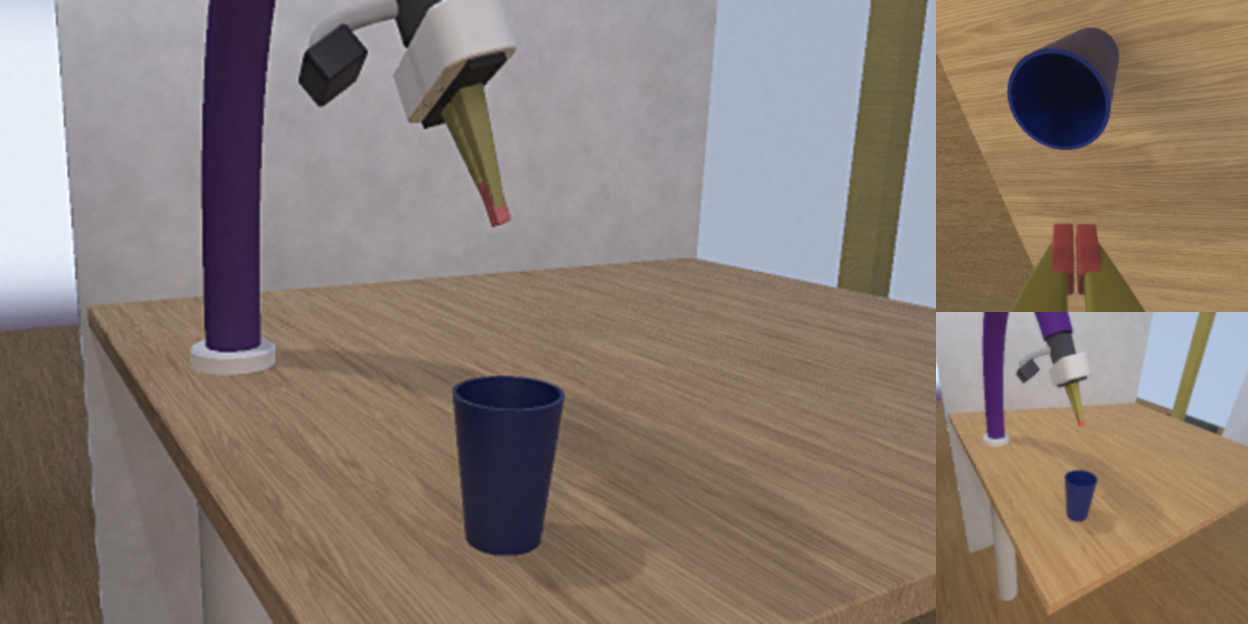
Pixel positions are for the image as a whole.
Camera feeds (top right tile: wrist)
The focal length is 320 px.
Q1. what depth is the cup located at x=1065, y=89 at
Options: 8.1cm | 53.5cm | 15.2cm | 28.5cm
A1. 28.5cm

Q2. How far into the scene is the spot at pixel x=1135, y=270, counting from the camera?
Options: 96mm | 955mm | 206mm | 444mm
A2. 444mm

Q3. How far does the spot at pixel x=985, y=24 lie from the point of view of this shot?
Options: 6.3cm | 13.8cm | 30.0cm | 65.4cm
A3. 30.0cm

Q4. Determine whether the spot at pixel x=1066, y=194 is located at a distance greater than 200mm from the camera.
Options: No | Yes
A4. Yes

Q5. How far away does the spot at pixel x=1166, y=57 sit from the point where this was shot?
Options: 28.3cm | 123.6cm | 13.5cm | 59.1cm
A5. 28.3cm

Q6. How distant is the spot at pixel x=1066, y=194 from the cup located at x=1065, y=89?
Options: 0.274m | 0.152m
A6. 0.152m

